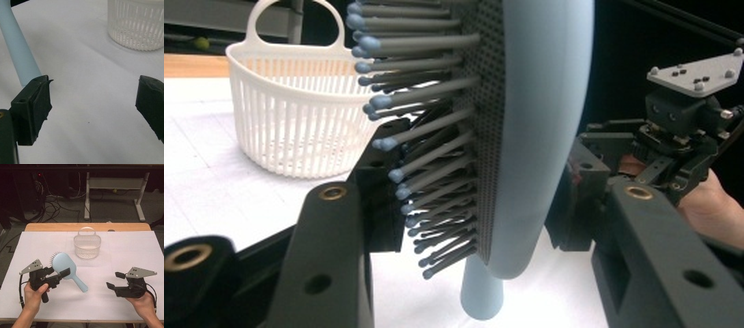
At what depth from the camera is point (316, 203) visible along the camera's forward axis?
0.07 meters

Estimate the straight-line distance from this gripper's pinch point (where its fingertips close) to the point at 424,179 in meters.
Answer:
0.03

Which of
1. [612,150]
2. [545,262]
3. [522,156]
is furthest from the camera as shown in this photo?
[545,262]

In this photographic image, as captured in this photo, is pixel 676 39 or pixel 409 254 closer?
pixel 409 254

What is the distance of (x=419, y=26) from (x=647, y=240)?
7.0 centimetres

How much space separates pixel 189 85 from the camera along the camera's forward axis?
0.32 m

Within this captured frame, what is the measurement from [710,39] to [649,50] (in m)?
0.15

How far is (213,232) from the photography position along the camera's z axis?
0.679 feet

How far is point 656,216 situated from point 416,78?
2.63 inches

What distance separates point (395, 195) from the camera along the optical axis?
8.3cm

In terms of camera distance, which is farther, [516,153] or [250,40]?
[250,40]

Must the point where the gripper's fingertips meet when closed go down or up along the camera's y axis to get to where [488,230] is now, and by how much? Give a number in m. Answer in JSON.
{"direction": "down", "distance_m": 0.024}

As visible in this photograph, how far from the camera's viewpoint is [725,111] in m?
0.22

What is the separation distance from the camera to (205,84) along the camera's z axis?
33.3cm

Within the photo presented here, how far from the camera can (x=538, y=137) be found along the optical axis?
2.50 inches

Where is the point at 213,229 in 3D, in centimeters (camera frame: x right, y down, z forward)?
(-17.1, 4.6, 20.9)

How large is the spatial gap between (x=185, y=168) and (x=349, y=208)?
254mm

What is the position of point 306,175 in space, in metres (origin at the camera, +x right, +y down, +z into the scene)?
(-0.135, 0.010, 0.272)

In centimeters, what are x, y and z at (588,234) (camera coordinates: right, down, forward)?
(4.1, 2.1, 8.9)

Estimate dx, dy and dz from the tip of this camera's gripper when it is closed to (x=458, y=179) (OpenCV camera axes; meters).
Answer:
(-0.003, 0.009, -0.023)

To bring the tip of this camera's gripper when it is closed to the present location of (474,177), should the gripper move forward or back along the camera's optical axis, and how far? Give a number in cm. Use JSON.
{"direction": "back", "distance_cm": 2.4}

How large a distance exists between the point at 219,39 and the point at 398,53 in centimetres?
220.1

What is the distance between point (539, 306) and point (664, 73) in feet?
0.77

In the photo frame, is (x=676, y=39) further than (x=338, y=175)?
Yes

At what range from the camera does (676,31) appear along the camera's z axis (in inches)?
35.53

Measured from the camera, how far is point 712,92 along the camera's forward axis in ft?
0.72

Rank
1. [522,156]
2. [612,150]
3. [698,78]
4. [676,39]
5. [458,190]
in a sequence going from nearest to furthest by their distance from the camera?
1. [522,156]
2. [458,190]
3. [698,78]
4. [612,150]
5. [676,39]
